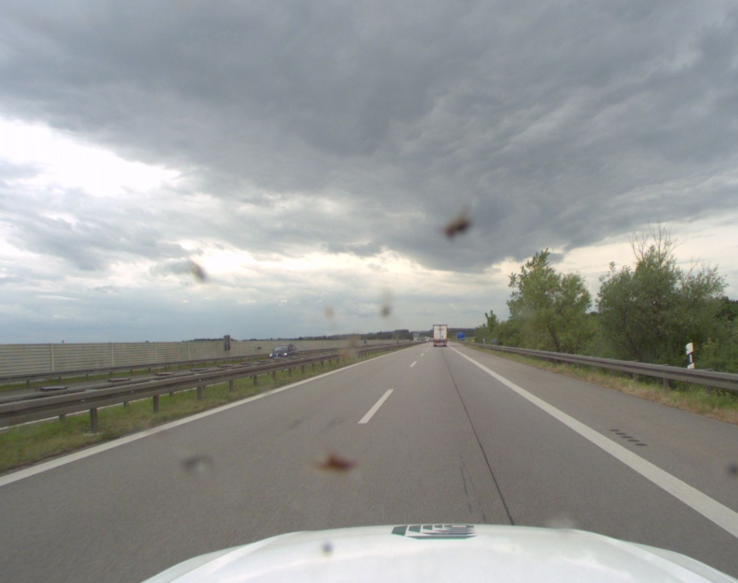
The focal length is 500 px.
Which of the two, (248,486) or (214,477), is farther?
(214,477)

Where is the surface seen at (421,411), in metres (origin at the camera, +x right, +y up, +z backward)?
(1.12, -2.42, -10.02)

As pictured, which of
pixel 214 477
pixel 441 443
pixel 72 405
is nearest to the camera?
pixel 214 477

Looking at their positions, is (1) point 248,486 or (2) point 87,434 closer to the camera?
(1) point 248,486

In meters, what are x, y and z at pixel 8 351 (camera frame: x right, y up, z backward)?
(-17.11, -2.97, -26.25)

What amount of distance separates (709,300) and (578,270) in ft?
57.4

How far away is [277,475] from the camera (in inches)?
222

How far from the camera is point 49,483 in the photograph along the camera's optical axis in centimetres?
573

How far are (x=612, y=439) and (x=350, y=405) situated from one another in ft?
20.2

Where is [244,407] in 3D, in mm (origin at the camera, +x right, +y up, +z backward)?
(-2798, -2638, -11777)

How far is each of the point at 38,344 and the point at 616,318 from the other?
93.5 feet

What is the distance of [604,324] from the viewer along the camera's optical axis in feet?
68.2

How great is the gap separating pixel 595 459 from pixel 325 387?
11.3 meters

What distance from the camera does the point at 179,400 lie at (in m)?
12.8

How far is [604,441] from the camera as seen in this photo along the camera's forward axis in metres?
6.64

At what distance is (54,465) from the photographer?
6627 millimetres

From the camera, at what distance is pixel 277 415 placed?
33.3 ft

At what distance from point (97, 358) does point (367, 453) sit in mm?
30736

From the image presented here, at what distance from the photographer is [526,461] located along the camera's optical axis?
224 inches

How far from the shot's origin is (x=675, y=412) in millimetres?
8695

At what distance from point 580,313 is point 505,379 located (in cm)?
2099

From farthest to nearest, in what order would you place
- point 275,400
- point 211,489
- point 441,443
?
point 275,400, point 441,443, point 211,489

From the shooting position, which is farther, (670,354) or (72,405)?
(670,354)
